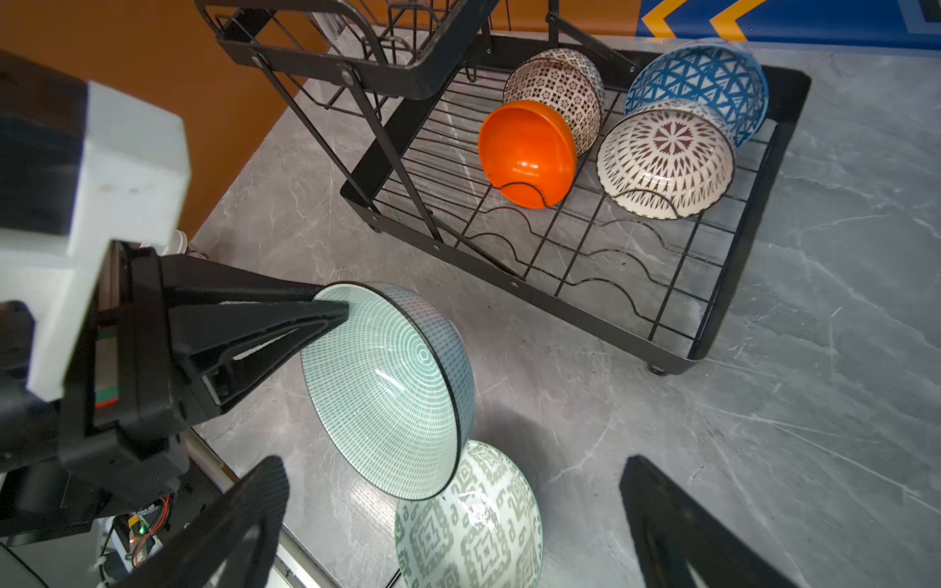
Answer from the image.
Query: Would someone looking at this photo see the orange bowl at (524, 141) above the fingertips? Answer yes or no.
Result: yes
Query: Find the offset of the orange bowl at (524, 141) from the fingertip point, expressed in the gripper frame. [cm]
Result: 7.7 centimeters right, 5.5 centimeters up and 33.2 centimeters forward
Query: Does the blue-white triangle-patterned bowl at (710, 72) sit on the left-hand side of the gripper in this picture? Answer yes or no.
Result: no
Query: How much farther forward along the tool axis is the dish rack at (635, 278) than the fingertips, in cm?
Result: about 24.3 centimeters
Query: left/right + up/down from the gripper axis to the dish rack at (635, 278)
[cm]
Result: 18.6 centimeters right and 6.1 centimeters down
